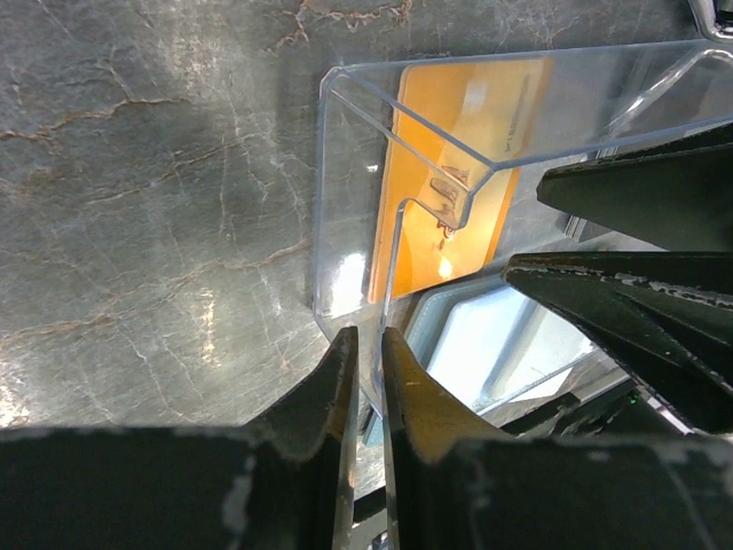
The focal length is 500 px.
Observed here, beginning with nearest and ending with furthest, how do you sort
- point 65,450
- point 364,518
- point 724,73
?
point 65,450 → point 724,73 → point 364,518

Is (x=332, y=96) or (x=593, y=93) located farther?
(x=593, y=93)

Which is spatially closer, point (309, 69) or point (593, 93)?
point (309, 69)

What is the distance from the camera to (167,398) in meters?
0.170

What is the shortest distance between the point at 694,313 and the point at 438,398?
0.085m

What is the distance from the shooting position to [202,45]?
11.1cm

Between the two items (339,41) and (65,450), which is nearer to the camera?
(65,450)

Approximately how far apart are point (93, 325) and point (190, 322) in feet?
0.089

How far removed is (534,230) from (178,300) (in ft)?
0.531

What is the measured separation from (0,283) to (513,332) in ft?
0.722

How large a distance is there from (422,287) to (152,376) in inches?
4.18

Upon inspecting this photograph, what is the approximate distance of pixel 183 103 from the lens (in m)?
0.116

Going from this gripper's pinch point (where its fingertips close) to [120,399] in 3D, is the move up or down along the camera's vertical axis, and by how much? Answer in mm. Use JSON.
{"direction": "down", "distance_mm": 21}

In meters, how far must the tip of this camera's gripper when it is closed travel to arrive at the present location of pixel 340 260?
0.037

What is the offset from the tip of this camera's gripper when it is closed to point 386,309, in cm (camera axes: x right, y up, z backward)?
(0.7, 0.5, -5.6)

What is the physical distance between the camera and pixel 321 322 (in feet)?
0.622

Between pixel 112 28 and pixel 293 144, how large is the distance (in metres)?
0.051

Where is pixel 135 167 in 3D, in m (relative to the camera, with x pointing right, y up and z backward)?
(-0.055, 0.026, -0.119)

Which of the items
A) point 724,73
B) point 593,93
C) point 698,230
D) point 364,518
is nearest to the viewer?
point 698,230

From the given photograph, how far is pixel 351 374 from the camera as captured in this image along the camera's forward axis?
0.106 metres

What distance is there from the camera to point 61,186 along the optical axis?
0.370 feet

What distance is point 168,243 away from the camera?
0.135 m

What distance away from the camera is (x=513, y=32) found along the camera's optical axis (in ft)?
0.511

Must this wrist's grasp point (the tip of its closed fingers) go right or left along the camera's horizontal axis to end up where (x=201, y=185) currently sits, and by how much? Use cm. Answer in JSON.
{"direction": "left", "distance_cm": 4.4}

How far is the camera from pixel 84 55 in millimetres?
100

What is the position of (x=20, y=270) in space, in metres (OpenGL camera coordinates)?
(-0.082, 0.001, -0.119)

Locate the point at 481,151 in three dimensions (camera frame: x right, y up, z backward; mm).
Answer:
(41, 44, -177)
